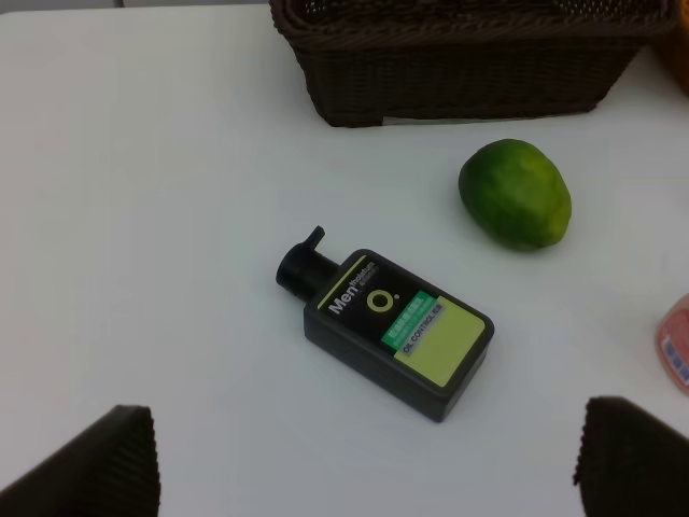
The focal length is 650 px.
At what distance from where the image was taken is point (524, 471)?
0.385m

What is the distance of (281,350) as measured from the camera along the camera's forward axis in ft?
1.405

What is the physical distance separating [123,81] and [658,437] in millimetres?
573

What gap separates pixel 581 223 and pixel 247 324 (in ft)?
0.855

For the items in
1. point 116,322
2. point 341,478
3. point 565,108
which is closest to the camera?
point 341,478

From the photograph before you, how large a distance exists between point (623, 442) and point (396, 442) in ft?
1.001

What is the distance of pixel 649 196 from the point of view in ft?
1.687

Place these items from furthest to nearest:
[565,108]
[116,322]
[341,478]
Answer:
[565,108] → [116,322] → [341,478]

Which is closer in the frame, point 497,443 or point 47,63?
point 497,443

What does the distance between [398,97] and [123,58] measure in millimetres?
260

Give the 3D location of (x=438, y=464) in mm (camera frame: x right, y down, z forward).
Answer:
(56, 122, 386)

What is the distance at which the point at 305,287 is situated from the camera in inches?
16.86

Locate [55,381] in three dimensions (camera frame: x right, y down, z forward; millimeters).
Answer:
(-179, 79, 412)

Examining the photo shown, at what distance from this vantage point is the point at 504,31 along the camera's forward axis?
18.45 inches

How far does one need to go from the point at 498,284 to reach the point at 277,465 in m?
0.196

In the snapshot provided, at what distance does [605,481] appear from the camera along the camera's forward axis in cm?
10.5

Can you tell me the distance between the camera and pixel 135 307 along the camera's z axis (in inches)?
17.54

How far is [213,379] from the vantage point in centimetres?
41.5

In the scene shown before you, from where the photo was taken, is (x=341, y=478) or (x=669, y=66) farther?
(x=669, y=66)

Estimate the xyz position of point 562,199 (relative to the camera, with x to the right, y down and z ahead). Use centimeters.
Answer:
(14.9, -3.8, 44.7)

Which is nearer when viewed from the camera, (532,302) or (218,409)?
(218,409)

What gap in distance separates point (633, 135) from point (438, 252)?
214 mm

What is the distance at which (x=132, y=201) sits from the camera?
1.643 ft
